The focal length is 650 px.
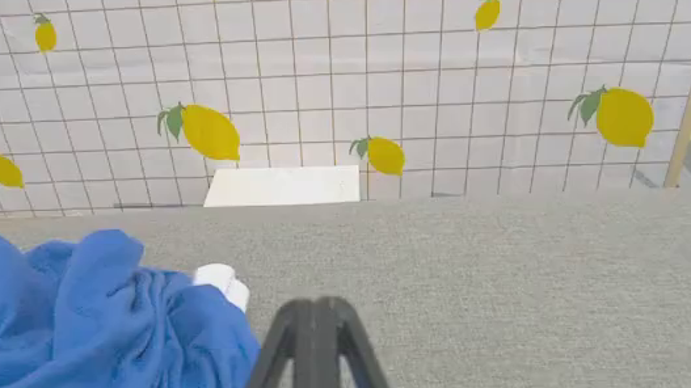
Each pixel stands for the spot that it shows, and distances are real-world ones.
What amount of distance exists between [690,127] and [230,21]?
0.619m

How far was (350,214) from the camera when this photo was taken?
42.8cm

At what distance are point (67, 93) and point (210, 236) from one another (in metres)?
0.578

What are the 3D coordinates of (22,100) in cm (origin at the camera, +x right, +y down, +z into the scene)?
(-44.6, -13.1, 88.4)

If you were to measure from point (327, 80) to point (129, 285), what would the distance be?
2.075 ft

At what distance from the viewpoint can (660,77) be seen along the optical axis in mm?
878

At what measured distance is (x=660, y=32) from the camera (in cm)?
85.1

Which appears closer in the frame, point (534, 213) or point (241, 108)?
point (534, 213)

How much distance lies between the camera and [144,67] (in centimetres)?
86.5

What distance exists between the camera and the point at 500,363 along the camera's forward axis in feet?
0.972

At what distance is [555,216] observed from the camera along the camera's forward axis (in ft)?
1.348

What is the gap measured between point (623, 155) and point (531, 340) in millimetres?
695

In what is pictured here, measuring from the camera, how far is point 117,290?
0.267 metres

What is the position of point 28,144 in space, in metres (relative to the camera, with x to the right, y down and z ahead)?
(-0.457, -0.072, 0.916)

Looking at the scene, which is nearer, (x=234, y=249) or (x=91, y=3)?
(x=234, y=249)

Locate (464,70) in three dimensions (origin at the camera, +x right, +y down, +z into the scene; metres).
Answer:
(0.150, -0.156, 0.873)

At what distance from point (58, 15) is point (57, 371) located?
0.730 m

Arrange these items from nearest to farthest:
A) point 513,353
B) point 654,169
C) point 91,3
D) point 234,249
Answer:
point 513,353
point 234,249
point 91,3
point 654,169

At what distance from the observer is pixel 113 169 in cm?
93.6

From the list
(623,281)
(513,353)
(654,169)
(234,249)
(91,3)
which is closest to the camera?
(513,353)

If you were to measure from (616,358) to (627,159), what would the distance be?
0.698 meters

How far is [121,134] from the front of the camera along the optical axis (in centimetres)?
90.9
